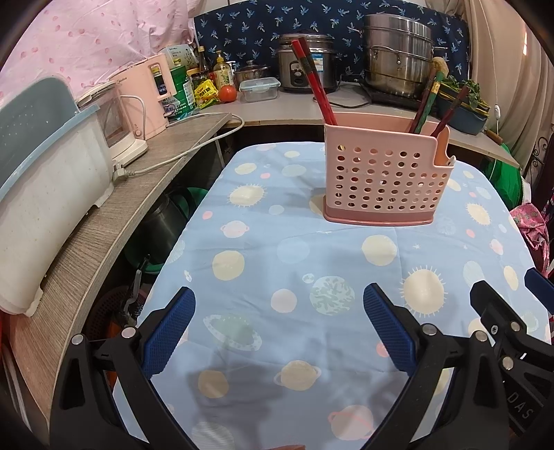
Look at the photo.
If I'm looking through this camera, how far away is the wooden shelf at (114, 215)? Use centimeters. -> about 27.8cm
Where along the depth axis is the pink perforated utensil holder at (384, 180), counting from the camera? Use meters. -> about 0.239m
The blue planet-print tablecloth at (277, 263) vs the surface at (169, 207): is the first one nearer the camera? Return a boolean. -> true
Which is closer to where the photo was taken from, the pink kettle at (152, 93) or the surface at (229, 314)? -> the surface at (229, 314)
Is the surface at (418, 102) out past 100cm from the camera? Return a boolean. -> false
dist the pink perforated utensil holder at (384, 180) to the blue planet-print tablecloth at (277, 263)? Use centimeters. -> about 17.3cm
